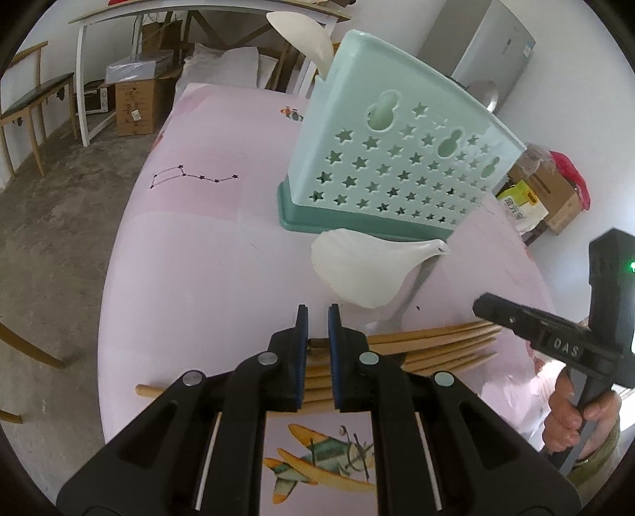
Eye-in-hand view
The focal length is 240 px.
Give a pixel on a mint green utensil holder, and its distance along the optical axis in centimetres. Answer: x=397, y=170, 15.6 cm
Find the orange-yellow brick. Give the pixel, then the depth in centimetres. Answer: No orange-yellow brick in view.
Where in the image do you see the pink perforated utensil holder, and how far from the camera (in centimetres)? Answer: Not in this picture.
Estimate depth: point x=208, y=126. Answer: ~23.7 cm.
